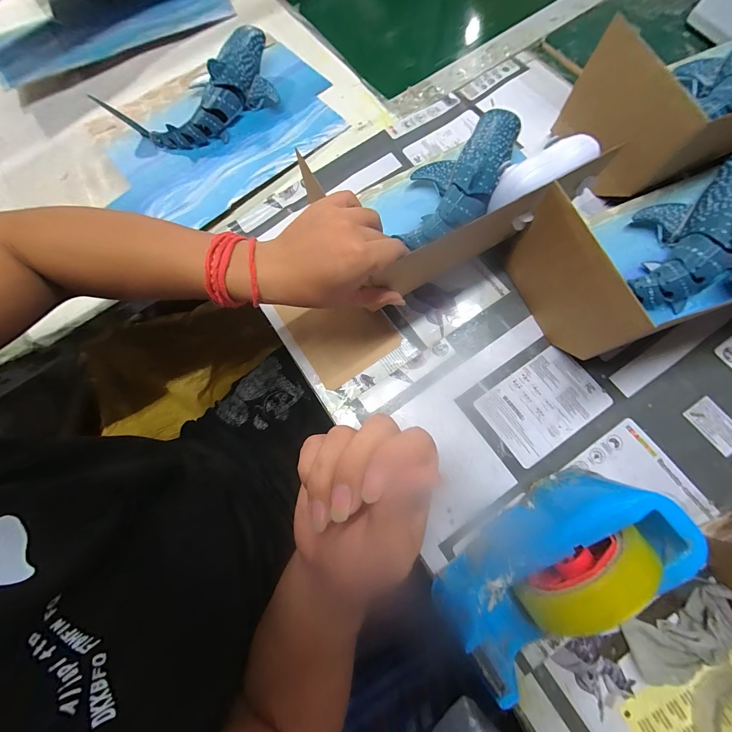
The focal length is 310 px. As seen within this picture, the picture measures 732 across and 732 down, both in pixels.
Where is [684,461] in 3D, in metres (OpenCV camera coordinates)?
(0.339, 0.101, 0.331)

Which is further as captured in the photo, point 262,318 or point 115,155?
point 262,318

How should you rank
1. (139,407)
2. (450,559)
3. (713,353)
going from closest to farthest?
1. (450,559)
2. (713,353)
3. (139,407)

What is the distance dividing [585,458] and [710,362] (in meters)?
0.189

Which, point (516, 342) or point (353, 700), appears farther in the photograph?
point (353, 700)

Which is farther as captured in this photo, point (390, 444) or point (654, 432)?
point (654, 432)

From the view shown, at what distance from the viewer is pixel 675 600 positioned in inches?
11.72

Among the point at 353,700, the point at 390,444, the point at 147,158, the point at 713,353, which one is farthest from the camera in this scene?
the point at 353,700

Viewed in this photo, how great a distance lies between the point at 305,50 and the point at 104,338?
30.22 inches

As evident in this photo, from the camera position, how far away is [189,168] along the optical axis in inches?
18.28

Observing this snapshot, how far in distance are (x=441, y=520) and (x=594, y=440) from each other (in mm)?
189

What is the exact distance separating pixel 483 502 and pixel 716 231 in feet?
1.171

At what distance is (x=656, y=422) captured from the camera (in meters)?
0.344

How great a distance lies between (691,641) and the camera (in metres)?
0.273

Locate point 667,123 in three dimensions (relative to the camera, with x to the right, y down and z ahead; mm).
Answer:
(312, -251, 321)

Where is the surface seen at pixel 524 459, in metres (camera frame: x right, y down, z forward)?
(0.171, 0.101, 0.335)

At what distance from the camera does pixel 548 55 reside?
0.505m

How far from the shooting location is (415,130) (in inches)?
18.38

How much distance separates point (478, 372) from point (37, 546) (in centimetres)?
39.8

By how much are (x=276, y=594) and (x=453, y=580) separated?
0.161 metres

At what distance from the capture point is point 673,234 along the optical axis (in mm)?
348

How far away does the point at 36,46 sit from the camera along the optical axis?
1.908 feet

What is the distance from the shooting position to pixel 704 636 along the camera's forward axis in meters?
0.273
